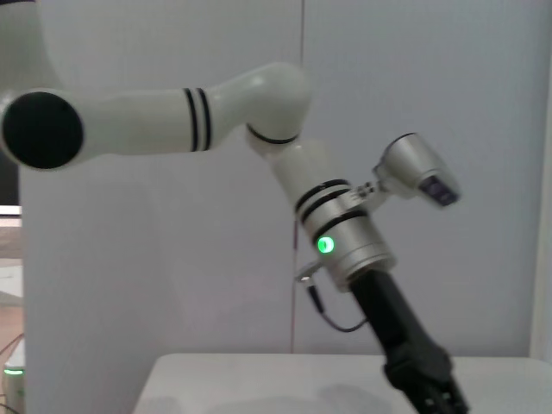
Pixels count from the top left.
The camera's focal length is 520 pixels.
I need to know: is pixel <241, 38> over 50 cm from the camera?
Yes
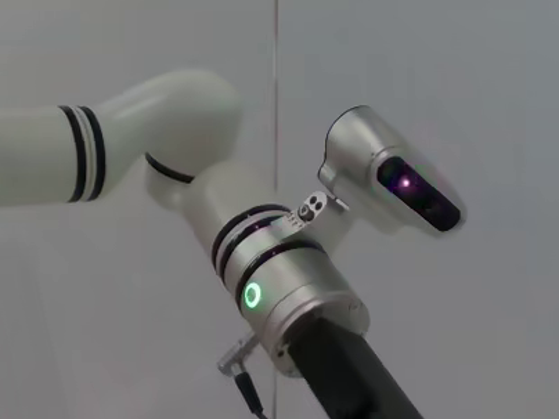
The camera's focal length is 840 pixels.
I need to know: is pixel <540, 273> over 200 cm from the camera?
No
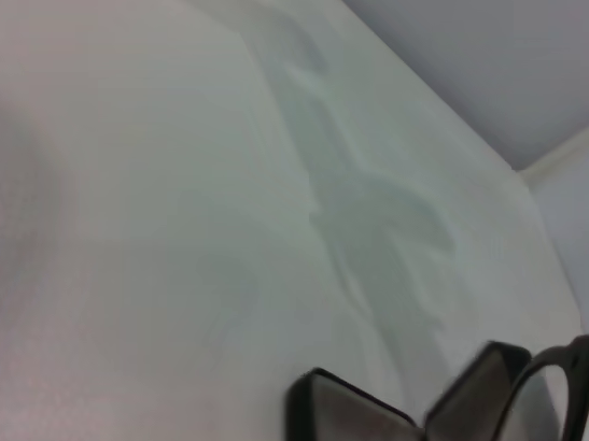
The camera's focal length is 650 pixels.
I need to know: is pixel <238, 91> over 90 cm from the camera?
No
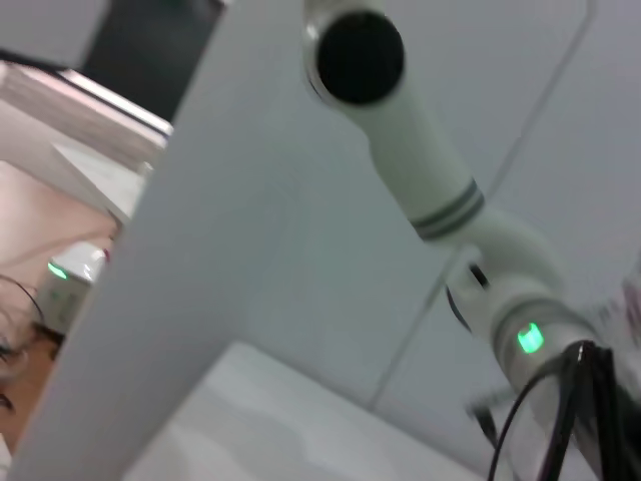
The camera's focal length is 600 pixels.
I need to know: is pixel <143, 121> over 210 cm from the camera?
Yes
